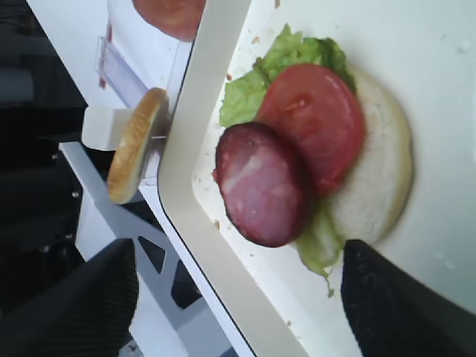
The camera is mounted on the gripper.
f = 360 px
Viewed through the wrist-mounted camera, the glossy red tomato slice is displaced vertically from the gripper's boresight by 36 mm up.
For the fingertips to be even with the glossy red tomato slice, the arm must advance 46 mm.
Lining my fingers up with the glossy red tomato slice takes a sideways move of 34 mm to the right.
